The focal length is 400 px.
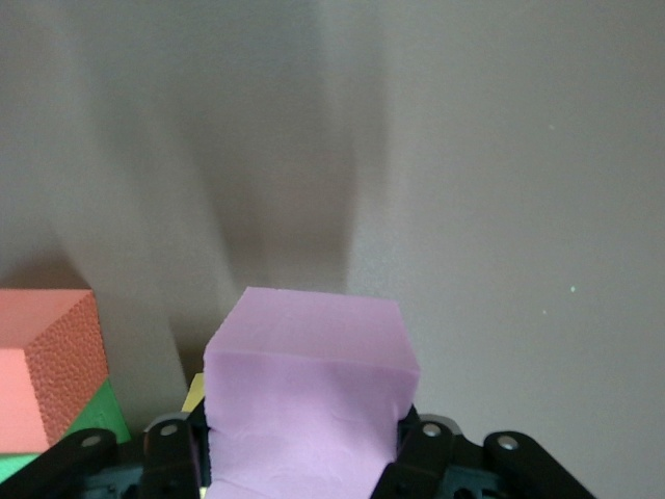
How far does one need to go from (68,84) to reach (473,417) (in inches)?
12.15

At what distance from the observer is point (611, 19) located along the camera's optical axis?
195 millimetres

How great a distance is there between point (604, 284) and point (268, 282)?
0.673 ft

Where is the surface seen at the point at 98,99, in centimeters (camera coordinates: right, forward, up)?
(-11.6, 19.4, 7.5)

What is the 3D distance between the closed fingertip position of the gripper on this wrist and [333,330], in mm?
51

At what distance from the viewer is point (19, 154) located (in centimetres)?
20.1

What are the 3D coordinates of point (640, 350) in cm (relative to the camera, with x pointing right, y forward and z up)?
(20.3, 26.6, -6.5)

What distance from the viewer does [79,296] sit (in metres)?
0.222

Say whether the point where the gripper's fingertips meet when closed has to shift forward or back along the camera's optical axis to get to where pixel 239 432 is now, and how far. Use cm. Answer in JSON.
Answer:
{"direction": "back", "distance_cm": 4.6}

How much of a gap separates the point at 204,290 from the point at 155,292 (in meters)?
0.028

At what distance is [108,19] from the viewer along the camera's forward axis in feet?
0.601

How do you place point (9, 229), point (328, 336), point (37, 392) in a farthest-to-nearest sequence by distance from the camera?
1. point (9, 229)
2. point (37, 392)
3. point (328, 336)

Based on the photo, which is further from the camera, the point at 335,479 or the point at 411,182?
the point at 411,182

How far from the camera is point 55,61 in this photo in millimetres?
188

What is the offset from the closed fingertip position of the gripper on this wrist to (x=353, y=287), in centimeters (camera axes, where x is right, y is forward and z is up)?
(2.1, 7.3, 4.2)

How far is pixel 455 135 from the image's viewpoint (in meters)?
0.210

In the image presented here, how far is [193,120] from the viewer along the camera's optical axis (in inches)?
7.89

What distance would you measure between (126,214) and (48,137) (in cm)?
5.1

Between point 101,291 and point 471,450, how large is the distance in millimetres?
212

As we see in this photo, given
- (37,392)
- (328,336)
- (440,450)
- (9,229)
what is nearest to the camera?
(440,450)

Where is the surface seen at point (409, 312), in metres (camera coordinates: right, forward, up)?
(0.045, 0.246, -0.036)

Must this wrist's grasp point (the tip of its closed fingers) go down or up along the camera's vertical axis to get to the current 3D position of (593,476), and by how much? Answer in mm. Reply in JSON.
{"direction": "down", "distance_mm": 108}

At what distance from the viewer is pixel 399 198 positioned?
22.0cm

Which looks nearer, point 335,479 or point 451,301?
point 335,479

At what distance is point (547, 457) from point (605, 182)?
0.596ft

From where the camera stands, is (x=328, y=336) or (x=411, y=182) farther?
(x=411, y=182)

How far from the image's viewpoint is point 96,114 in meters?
0.197
